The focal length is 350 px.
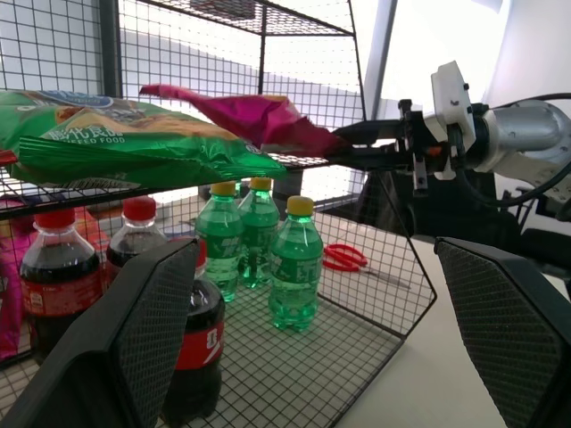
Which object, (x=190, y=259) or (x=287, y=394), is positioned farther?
(x=287, y=394)

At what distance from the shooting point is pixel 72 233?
304mm

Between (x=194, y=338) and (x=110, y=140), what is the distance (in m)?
0.16

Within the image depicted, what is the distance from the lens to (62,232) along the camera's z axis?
0.968 feet

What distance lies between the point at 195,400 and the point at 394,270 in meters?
0.42

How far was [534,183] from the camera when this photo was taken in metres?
0.34

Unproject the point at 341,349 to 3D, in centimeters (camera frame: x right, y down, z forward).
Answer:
(6.7, 15.0, 39.6)

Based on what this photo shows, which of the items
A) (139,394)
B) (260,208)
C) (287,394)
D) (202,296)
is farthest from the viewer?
(260,208)

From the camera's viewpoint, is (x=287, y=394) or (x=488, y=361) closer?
(x=488, y=361)

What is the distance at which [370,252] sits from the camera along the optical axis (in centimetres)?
66.7

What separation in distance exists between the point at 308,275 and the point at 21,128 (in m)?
0.29

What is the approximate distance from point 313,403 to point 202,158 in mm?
253

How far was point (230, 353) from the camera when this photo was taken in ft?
1.23

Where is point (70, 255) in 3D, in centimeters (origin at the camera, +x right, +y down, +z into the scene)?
(-17.7, 3.3, 29.5)

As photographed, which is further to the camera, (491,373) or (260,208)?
(260,208)

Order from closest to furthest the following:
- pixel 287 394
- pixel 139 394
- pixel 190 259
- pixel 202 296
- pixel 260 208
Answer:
1. pixel 139 394
2. pixel 190 259
3. pixel 202 296
4. pixel 287 394
5. pixel 260 208

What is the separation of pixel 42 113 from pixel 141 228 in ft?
0.52

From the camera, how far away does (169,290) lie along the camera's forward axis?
80 mm

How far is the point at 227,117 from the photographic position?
29.7 centimetres

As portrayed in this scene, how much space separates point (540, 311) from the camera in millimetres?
62

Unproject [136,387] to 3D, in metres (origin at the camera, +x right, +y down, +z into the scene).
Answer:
(-0.026, 0.031, 0.064)

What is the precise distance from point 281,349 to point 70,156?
1.024 ft

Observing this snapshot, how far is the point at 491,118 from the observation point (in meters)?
0.31
